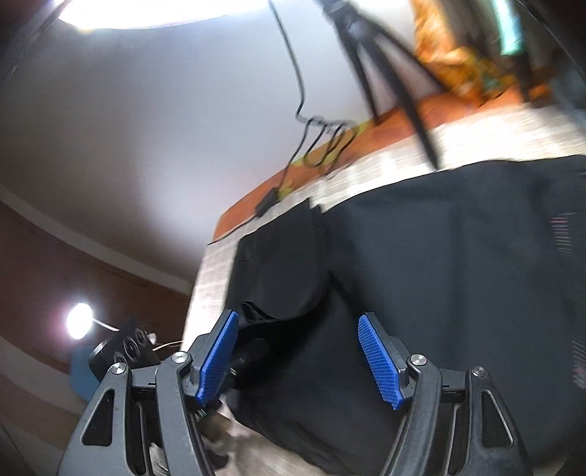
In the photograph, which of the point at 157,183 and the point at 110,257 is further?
the point at 110,257

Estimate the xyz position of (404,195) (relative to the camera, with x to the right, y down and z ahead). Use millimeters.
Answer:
(88, -45, 161)

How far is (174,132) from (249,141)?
0.14 meters

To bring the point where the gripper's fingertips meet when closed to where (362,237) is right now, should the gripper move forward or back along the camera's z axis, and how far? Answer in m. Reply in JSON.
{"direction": "forward", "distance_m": 0.050}

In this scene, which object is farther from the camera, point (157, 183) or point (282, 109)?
point (157, 183)

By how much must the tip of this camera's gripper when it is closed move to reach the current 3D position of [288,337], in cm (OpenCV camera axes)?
(-0.6, 3.8, 5.6)

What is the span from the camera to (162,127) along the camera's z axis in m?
0.29

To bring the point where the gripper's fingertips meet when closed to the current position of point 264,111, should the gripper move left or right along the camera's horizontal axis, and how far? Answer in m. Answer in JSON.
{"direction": "left", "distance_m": 0.042}

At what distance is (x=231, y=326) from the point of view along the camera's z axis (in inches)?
4.03

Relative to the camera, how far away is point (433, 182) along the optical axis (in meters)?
0.14

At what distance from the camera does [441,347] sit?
3.80 inches

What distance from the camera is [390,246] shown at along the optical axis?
0.513ft

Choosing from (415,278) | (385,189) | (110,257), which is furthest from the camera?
(110,257)

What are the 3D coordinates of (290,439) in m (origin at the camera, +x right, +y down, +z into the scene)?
(-0.004, 0.162, 0.143)

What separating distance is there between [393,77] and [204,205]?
0.51 meters

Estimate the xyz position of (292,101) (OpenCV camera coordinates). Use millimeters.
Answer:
(-3, -190, 240)

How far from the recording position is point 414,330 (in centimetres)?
11.5

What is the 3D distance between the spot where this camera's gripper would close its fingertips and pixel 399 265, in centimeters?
7.9

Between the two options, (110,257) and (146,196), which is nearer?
(146,196)

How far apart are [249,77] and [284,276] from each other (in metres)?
0.24

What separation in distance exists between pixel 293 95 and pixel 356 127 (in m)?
0.09

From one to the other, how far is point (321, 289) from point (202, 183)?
38.8 centimetres

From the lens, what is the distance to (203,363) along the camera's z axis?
0.226 feet

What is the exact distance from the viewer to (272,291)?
0.23m

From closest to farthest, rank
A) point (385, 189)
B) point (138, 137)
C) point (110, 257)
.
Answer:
point (385, 189) < point (138, 137) < point (110, 257)

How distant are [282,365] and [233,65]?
329mm

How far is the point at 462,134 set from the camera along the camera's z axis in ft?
0.45
